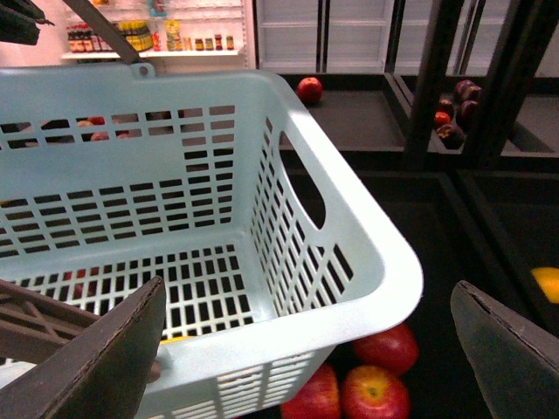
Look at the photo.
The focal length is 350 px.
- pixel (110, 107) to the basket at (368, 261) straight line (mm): 268
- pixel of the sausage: Can't see any sausage.
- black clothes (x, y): Not found.
